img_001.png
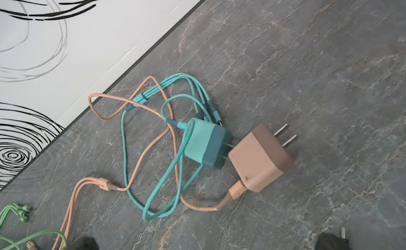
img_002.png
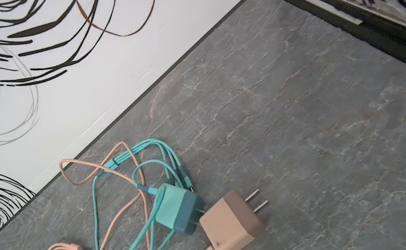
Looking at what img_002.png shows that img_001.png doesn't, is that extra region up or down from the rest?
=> up
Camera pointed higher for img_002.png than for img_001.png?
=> yes
